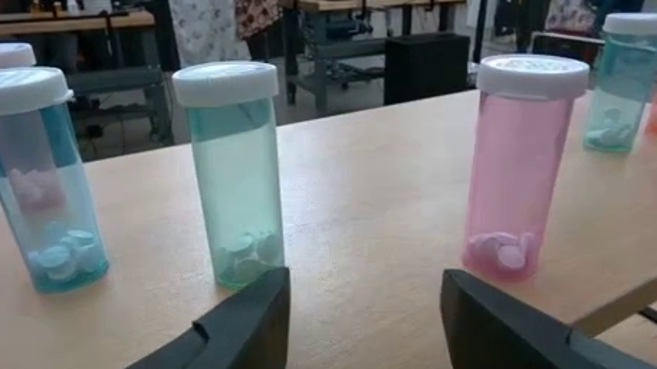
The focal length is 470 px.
From where the camera stands, is the spot at [496, 35] or the white cap @ [532, 78] closer? Use a full sentence. Answer: The nearer to the camera, of the spot at [496, 35] and the white cap @ [532, 78], is the white cap @ [532, 78].
From where the camera stands, is the spot at [332, 208] or the spot at [62, 88] closer? Use a full sentence. Answer: The nearer to the camera, of the spot at [332, 208] and the spot at [62, 88], is the spot at [62, 88].
From where the camera stands, is the spot at [131, 19] or the spot at [127, 216] closer? Use a full sentence. Answer: The nearer to the camera, of the spot at [131, 19] and the spot at [127, 216], is the spot at [127, 216].
From where the camera stands, is the spot at [363, 78] or the spot at [641, 282] closer? Use a full sentence. Answer: The nearer to the camera, of the spot at [363, 78] and the spot at [641, 282], is the spot at [641, 282].
The white cap @ [532, 78] from the spot at [496, 35], distance? (Unit: cm) Round it. Use a full sentence. Answer: The vector from the white cap @ [532, 78] to the spot at [496, 35] has a length of 431 cm.
